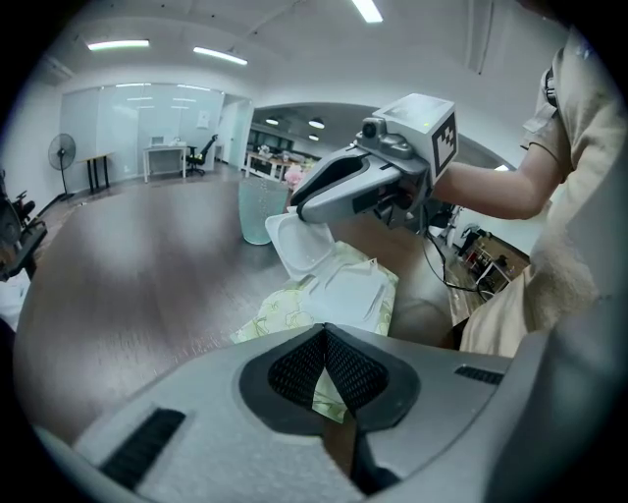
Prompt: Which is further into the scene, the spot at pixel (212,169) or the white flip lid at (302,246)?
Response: The spot at pixel (212,169)

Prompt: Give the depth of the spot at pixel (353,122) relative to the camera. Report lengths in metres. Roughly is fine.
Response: About 3.37 m

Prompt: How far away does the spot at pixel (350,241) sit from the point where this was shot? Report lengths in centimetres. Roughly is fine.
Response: About 37 cm

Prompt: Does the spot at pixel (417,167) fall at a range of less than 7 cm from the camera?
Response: Nope

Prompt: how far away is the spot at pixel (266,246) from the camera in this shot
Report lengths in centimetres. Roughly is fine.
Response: About 25 cm

